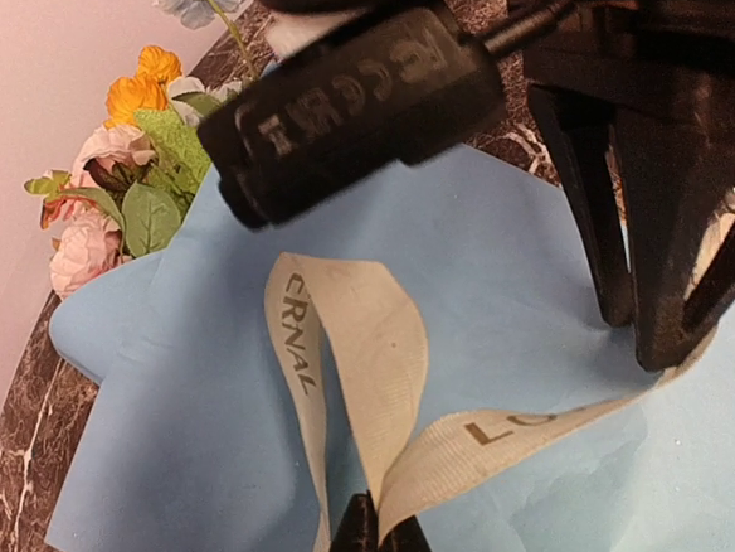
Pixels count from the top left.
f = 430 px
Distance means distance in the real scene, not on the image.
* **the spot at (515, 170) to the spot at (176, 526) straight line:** 20.5 centimetres
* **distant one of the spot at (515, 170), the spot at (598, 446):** The spot at (515, 170)
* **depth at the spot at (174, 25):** 39.5 centimetres
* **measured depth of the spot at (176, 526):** 13.2 centimetres
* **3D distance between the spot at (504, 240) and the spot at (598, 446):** 8.8 centimetres
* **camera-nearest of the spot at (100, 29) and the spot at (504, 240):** The spot at (504, 240)
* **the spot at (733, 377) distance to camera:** 11.8 centimetres
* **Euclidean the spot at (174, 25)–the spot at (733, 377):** 55.0 centimetres
